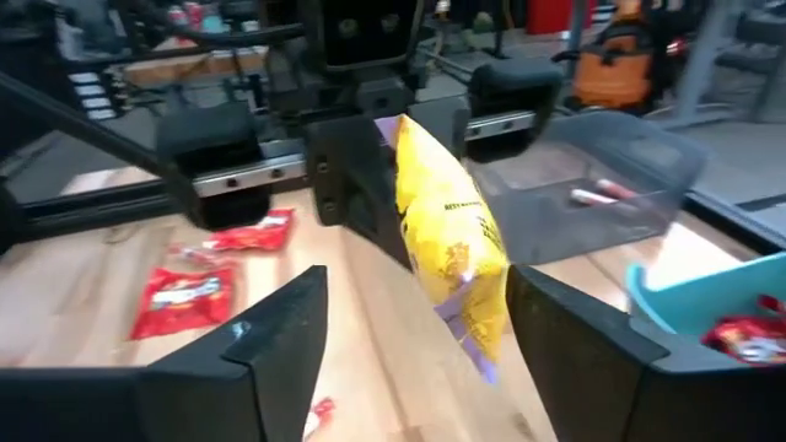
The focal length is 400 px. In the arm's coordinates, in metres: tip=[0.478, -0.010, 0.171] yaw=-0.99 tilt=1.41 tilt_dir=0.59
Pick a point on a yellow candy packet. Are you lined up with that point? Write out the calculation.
Yellow candy packet: pixel (448, 226)
Going straight down, the gripper lands at: (430, 286)
Error right in the picture ~ 0.005 m
Error up in the picture ~ 0.000 m
Picture right, in the arm's axes = (cos(yaw), sin(yaw)) = (cos(-0.99), sin(-0.99)) = (0.549, -0.836)
Picture up, in the arm's axes = (-sin(yaw), cos(yaw)) = (0.836, 0.549)
Move = error right * picture right + error up * picture up = 0.005 * (0.549, -0.836) + 0.000 * (0.836, 0.549) = (0.003, -0.004) m
Goal = tip + move = (0.478, -0.010) + (0.003, -0.004) = (0.481, -0.014) m
Distance to move = sqrt(0.003**2 + (-0.004)**2) = 0.005 m
Lined up (within 0.02 m)? 0.005 < 0.02, so yes
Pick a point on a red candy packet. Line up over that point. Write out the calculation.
Red candy packet: pixel (263, 237)
Going straight down, the gripper lands at: (430, 286)
Error right in the picture ~ -0.162 m
Error up in the picture ~ 0.275 m
Picture right, in the arm's axes = (cos(yaw), sin(yaw)) = (cos(-0.99), sin(-0.99)) = (0.549, -0.836)
Picture up, in the arm's axes = (-sin(yaw), cos(yaw)) = (0.836, 0.549)
Move = error right * picture right + error up * picture up = -0.162 * (0.549, -0.836) + 0.275 * (0.836, 0.549) = (0.141, 0.286) m
Goal = tip + move = (0.478, -0.010) + (0.141, 0.286) = (0.619, 0.276) m
Distance to move = sqrt(0.141**2 + 0.286**2) = 0.319 m
Already lined up (within 0.02 m)? 0.319 >= 0.02, so no
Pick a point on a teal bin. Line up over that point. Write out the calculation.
Teal bin: pixel (685, 306)
Going straight down, the gripper lands at: (430, 286)
Error right in the picture ~ 0.182 m
Error up in the picture ~ 0.120 m, after correcting for the viewing angle (in raw pixels, the point is below the landing spot)
Picture right, in the arm's axes = (cos(yaw), sin(yaw)) = (cos(-0.99), sin(-0.99)) = (0.549, -0.836)
Picture up, in the arm's axes = (-sin(yaw), cos(yaw)) = (0.836, 0.549)
Move = error right * picture right + error up * picture up = 0.182 * (0.549, -0.836) + 0.120 * (0.836, 0.549) = (0.200, -0.086) m
Goal = tip + move = (0.478, -0.010) + (0.200, -0.086) = (0.678, -0.096) m
Distance to move = sqrt(0.200**2 + (-0.086)**2) = 0.218 m
Already lined up (within 0.02 m)? 0.218 >= 0.02, so no
